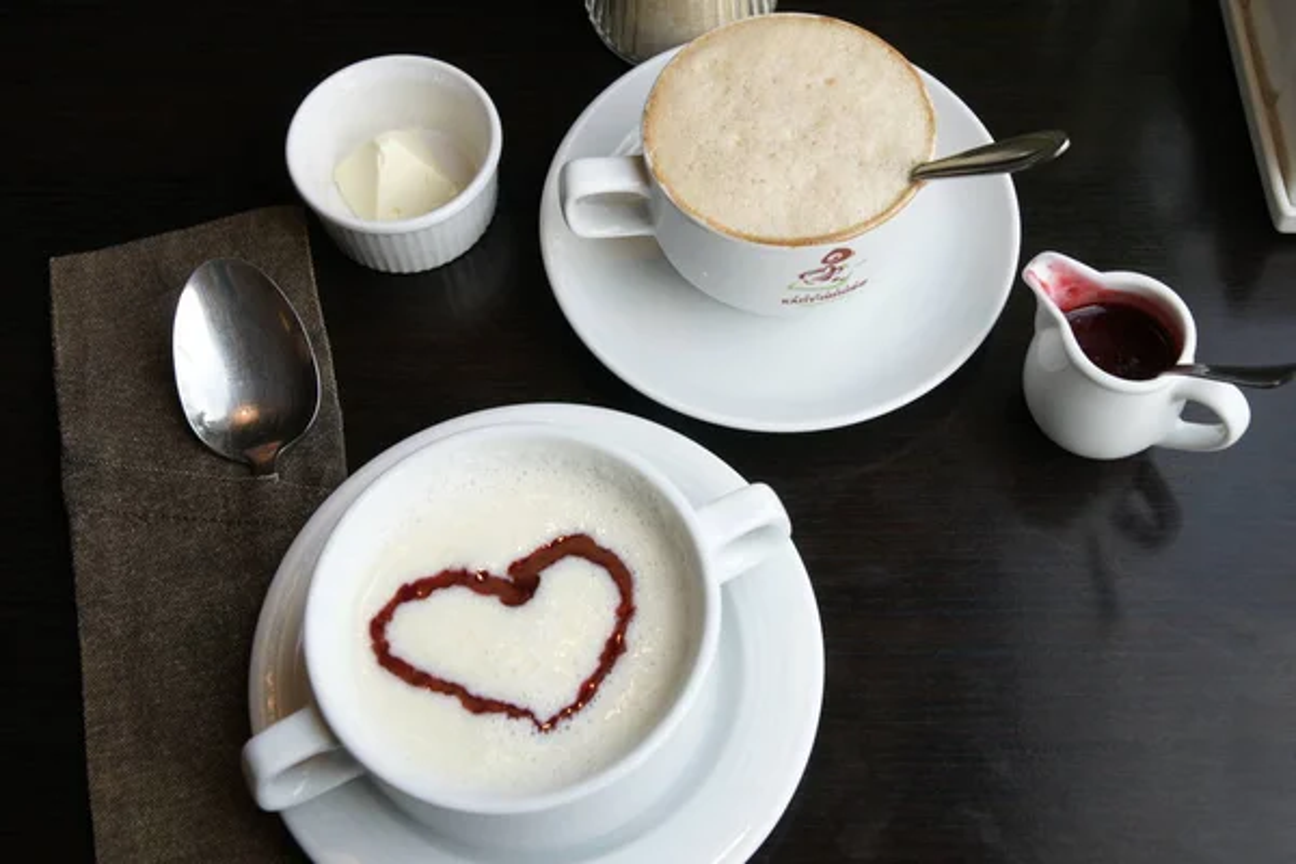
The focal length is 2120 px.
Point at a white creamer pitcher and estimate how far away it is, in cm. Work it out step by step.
Pixel: (1109, 396)
Edge pixels: (1022, 277), (1223, 448)
Span in the image = √((1223 − 1022)² + (448 − 277)²) = 264 px
Actual span ≈ 8.2 cm
Distance from the camera = focal length × actual span ÷ span in the image = 2120 × 8.2 ÷ 264 = 65.8 cm
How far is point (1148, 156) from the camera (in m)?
0.748
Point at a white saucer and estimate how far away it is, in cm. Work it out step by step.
Pixel: (800, 348)
Edge pixels: (554, 292), (1003, 301)
Span in the image = √((1003 − 554)² + (301 − 292)²) = 449 px
Actual span ≈ 14.6 cm
Distance from the camera = focal length × actual span ÷ span in the image = 2120 × 14.6 ÷ 449 = 68.9 cm
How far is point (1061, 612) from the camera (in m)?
0.663
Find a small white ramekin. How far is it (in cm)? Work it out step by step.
Pixel: (389, 111)
Edge pixels: (351, 65), (450, 260)
Span in the image = √((450 − 351)² + (260 − 65)²) = 219 px
Actual span ≈ 7.4 cm
Distance from the camera = focal length × actual span ÷ span in the image = 2120 × 7.4 ÷ 219 = 71.6 cm
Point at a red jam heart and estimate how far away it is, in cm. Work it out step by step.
Pixel: (513, 597)
Edge pixels: (374, 655), (633, 595)
Span in the image = √((633 − 374)² + (655 − 595)²) = 266 px
Actual span ≈ 7.4 cm
Distance from the camera = focal length × actual span ÷ span in the image = 2120 × 7.4 ÷ 266 = 59.0 cm
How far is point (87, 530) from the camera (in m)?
0.664
